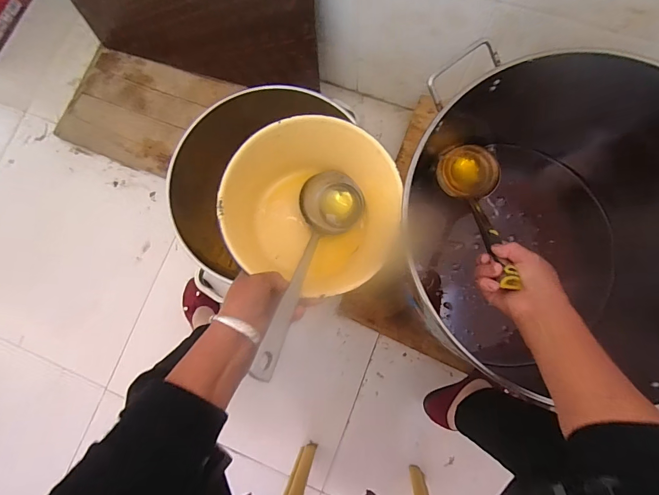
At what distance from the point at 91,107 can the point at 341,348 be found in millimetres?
965

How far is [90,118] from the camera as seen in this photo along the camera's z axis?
1.028 meters

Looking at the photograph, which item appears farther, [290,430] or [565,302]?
[290,430]

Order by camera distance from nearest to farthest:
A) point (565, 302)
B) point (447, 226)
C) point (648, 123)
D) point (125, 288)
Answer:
point (565, 302) → point (648, 123) → point (447, 226) → point (125, 288)

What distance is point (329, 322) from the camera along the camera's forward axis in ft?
3.021

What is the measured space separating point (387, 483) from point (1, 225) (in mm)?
1272

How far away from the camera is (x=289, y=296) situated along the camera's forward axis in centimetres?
40.5

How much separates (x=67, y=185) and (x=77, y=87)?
0.283m

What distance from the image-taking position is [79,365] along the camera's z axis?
971 millimetres

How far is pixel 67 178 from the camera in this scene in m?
1.052

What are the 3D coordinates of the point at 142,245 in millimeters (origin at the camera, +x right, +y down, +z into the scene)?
(-517, -6, 1009)

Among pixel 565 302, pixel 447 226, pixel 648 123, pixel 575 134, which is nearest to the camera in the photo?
pixel 565 302

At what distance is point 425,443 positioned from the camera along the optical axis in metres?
0.850

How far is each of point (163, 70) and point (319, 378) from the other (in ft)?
3.135

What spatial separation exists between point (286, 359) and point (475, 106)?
692 millimetres

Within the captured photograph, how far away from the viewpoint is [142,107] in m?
1.027

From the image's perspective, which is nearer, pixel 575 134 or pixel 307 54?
pixel 575 134

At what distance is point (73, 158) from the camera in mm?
1043

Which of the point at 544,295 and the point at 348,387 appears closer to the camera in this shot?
the point at 544,295

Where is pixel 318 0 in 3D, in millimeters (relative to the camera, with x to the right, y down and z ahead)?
(-22, -517, 764)

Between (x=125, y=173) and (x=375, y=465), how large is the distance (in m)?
1.006

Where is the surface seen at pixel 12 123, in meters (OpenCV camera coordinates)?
(-0.946, -0.370, 1.088)

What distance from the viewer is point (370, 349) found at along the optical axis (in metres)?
0.898
